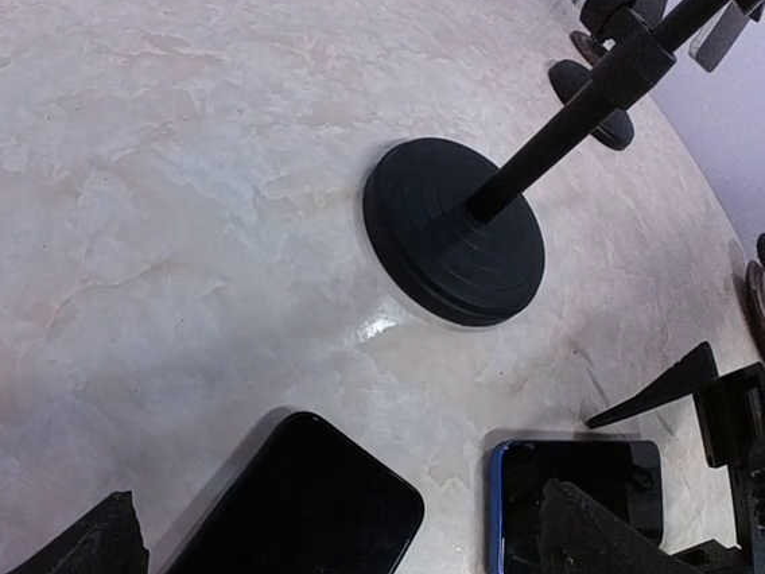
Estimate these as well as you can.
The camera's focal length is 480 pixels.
1. In the direction the gripper is pointing, how far off is the black phone at (x=314, y=527)?
a. 8.3 centimetres
b. 4.1 centimetres
b
2. Determine the left-right offset of the black phone at (x=314, y=527) from the fingertips. Use cm.
0.9 centimetres to the left
3. Under 40 centimetres from my fingertips to the pole stand at (x=473, y=271)?
a. No
b. Yes
b
4. Does the hand have to go higher or lower in its camera image to point at the black phone at (x=314, y=527)?
a. up
b. down
b
